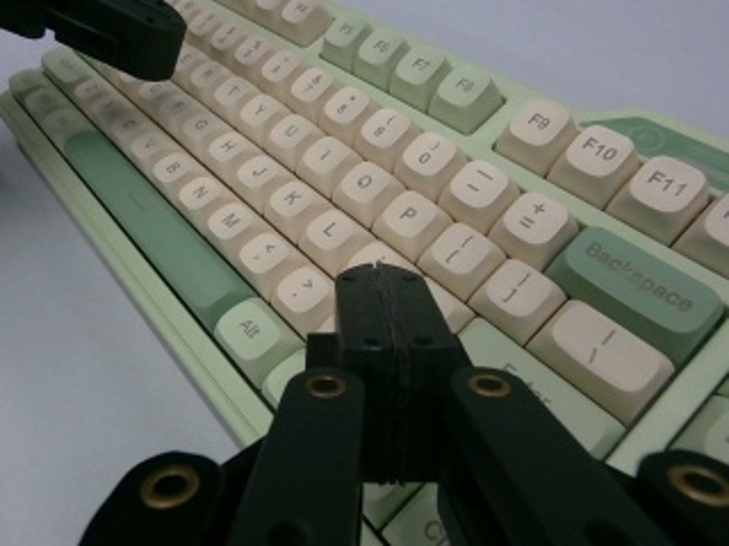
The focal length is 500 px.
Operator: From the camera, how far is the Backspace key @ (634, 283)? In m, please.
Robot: 0.121 m
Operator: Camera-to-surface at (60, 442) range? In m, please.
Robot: 0.155 m
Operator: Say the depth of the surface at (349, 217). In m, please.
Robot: 0.157 m
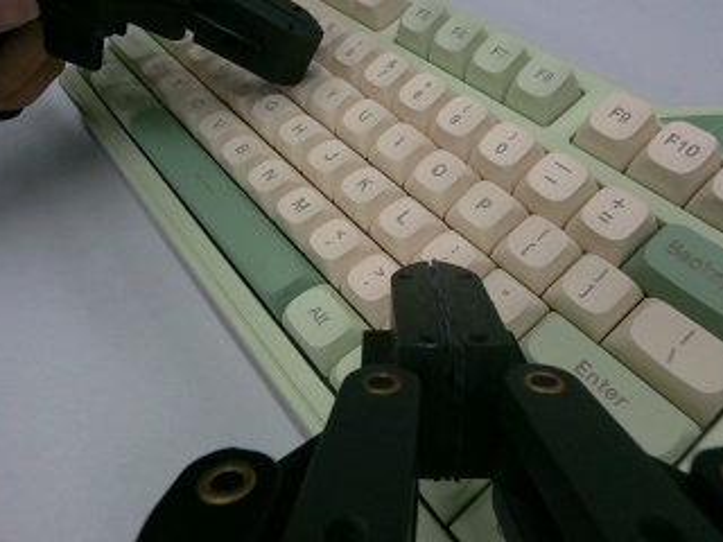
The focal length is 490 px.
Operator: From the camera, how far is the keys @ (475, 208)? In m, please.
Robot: 0.139 m
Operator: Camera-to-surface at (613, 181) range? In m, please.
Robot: 0.136 m
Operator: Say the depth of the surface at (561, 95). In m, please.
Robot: 0.150 m
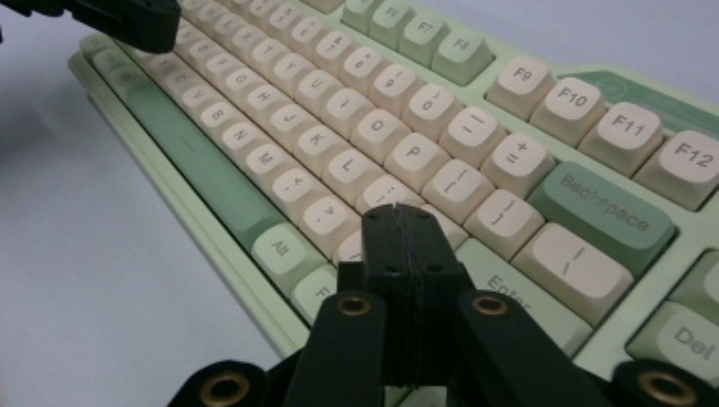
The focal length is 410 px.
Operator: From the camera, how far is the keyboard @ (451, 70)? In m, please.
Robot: 0.160 m
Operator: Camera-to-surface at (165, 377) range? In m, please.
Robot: 0.148 m
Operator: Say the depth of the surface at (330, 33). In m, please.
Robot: 0.184 m
